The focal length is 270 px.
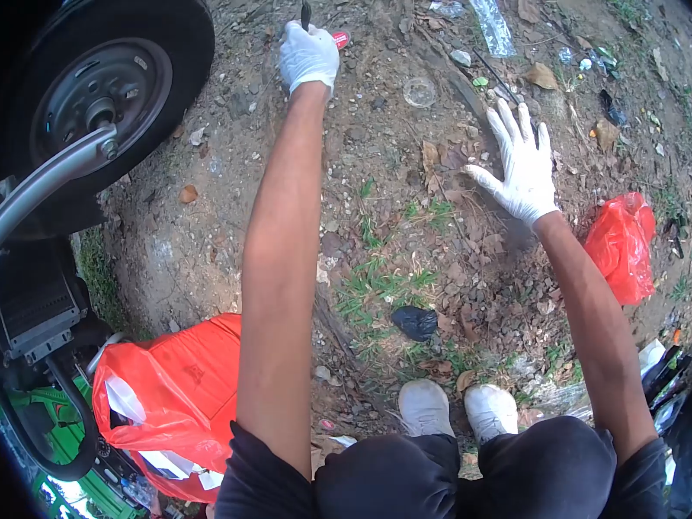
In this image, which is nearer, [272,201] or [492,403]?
[272,201]

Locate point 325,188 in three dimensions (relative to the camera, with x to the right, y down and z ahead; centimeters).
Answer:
(-3.8, -12.3, 45.3)

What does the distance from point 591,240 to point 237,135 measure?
2.275 feet

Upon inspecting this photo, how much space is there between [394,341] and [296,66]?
19.73 inches

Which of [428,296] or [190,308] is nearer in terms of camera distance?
[428,296]

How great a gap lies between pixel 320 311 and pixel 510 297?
0.36 metres

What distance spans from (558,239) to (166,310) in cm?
107.7

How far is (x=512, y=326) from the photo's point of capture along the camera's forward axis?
1.395 feet

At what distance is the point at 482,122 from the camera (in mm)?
336

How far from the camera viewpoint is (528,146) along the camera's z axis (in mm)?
309

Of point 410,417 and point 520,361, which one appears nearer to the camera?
point 520,361

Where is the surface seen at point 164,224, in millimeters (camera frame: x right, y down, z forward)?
(-517, -102, 619)

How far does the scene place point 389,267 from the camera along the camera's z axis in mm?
456

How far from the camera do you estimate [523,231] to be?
1.248 ft

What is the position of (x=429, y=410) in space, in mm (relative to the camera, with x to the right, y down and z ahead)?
(179, 339, 504)

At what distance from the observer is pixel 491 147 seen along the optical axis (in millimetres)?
350

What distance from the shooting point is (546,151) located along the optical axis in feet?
1.01

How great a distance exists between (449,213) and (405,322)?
0.683 feet

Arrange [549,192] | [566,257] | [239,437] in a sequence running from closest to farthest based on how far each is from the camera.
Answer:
[239,437], [566,257], [549,192]

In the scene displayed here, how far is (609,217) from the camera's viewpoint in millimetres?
279

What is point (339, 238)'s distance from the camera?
0.47 meters

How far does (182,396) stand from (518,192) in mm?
658

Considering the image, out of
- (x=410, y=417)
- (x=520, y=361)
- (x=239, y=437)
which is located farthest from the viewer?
(x=410, y=417)
